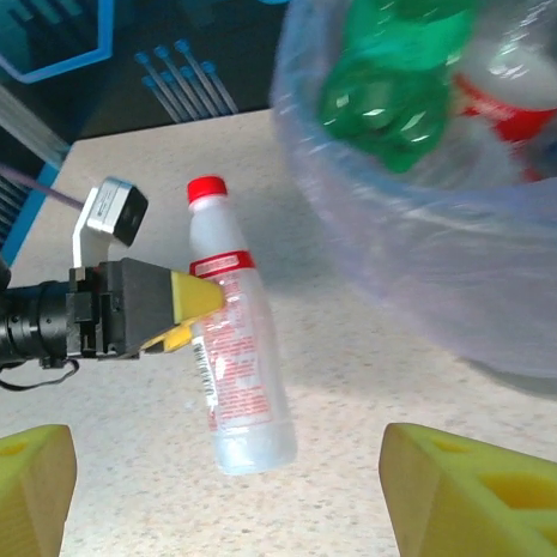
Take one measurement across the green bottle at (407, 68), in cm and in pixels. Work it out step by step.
Actual span ~ 5.3 cm
Opposite edges: (341, 51), (450, 80)
Span in pixels = sqrt((450 - 341)**2 + (80 - 51)**2) = 113 px
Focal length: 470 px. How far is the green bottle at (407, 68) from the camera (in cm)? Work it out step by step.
Distance from the camera = focal length * actual span / span in pixels = 470 * 5.3 / 113 = 22.0 cm
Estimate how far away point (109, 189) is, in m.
0.337
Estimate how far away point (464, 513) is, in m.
0.064
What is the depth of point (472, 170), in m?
0.218
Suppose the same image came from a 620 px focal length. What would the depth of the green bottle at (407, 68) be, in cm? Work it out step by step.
Distance from the camera = focal length * actual span / span in pixels = 620 * 5.3 / 113 = 29.1 cm
